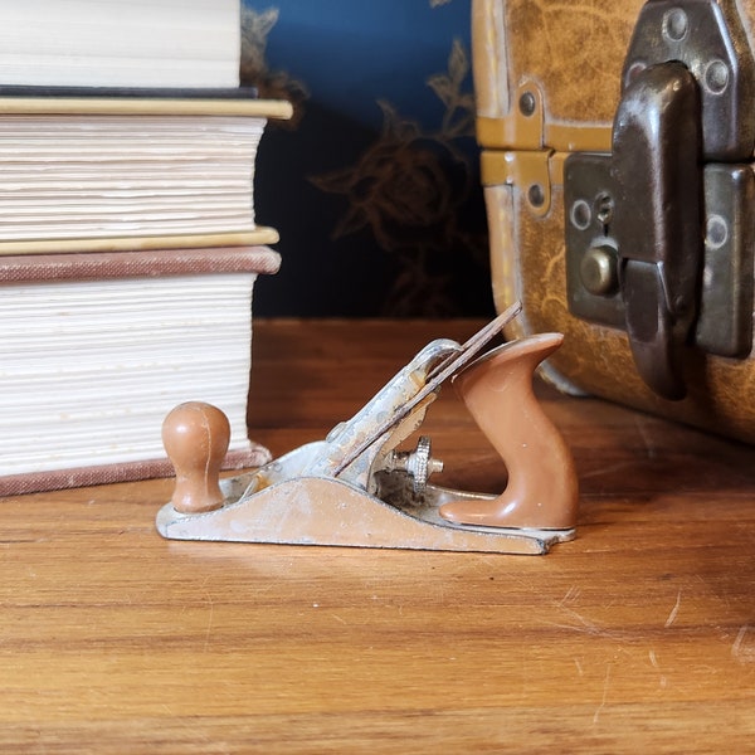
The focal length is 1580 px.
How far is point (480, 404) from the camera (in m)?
0.331
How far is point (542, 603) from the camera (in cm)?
30.5
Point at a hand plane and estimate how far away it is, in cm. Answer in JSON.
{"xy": [386, 475], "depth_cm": 34.5}
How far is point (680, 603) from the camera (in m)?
0.304
